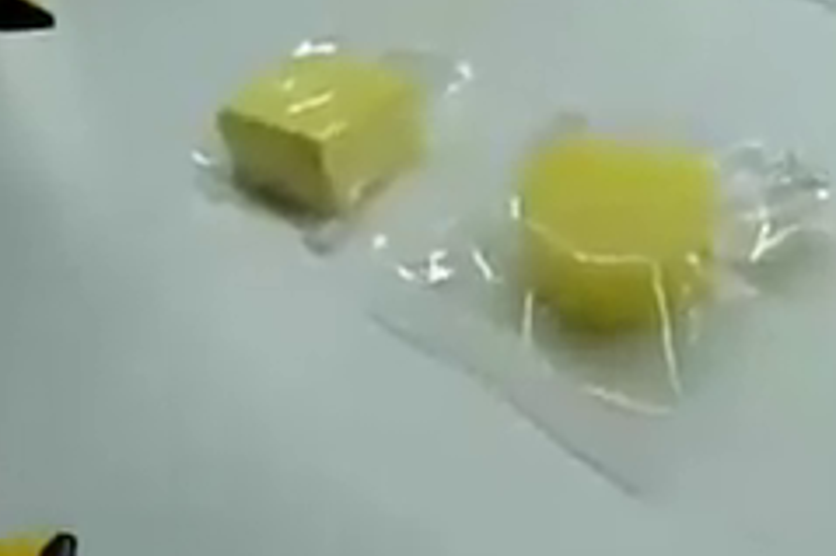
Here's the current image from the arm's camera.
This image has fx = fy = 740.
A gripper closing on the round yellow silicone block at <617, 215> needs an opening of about 6.7 cm.
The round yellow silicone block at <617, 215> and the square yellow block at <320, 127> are 14.6 cm apart.
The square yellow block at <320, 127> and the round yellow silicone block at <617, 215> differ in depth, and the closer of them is the round yellow silicone block.
